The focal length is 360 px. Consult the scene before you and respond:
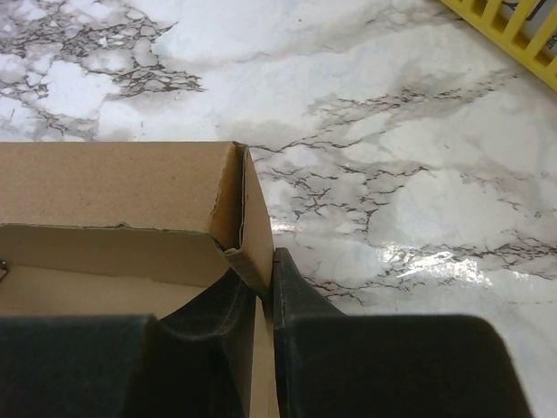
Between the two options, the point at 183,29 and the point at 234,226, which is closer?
the point at 234,226

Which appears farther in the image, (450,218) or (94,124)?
(94,124)

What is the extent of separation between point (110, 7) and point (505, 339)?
0.338 metres

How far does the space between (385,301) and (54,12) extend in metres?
0.319

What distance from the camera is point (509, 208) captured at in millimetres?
192

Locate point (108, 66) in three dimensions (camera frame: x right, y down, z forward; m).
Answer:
(-0.123, -0.103, 0.255)

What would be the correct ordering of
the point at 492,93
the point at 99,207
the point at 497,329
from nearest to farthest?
the point at 99,207, the point at 497,329, the point at 492,93

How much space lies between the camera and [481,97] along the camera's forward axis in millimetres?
204

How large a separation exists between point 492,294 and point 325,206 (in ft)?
0.332

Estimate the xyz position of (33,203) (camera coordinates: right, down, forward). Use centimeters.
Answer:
(-6.1, -0.1, 8.8)

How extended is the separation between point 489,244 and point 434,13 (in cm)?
14.4

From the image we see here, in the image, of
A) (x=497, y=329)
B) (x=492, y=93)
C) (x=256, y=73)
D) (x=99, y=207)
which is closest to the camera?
(x=99, y=207)

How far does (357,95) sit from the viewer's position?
0.218m

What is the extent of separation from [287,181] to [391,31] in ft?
0.377

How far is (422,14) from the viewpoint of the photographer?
0.219m

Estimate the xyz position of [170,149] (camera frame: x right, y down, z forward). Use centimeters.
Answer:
(-2.8, -1.5, 9.2)

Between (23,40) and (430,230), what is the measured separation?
32.6 centimetres

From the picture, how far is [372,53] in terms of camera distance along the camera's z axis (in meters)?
0.220

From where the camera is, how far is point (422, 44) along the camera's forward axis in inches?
8.49

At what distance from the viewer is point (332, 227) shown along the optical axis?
20.8cm

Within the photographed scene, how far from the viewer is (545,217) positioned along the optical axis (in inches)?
7.39

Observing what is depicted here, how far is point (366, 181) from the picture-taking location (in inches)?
8.20
